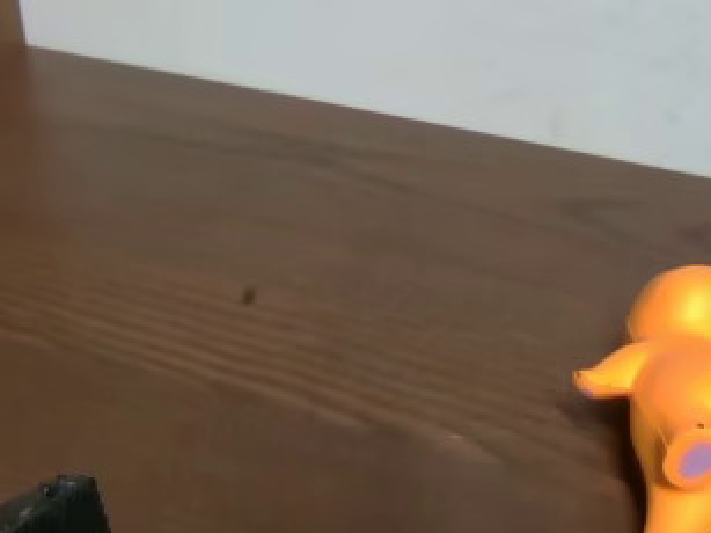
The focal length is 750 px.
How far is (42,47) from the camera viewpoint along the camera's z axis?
29.13 inches

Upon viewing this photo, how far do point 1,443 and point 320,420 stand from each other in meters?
0.132

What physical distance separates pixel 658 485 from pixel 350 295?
206mm

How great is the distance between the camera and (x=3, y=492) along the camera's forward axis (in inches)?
12.29

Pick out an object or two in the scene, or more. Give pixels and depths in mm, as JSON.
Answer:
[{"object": "orange toy", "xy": [705, 409], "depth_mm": 259}]

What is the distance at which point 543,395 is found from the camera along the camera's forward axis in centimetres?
36.3

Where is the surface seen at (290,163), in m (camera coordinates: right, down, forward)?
(-0.046, -0.076, 0.562)

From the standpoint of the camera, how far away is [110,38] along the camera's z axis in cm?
70.9

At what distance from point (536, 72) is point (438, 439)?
0.356 meters

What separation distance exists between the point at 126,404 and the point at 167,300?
0.259 ft

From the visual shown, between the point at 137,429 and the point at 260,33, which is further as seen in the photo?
the point at 260,33

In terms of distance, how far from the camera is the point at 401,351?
39.0 cm

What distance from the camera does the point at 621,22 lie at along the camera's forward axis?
0.544m

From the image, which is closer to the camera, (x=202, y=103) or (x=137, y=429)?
(x=137, y=429)

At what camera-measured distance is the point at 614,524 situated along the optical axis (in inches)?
11.83

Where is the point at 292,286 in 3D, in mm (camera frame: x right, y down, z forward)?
(-34, 11, 435)

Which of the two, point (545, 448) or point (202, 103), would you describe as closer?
point (545, 448)

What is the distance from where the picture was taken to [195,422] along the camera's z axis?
1.133ft
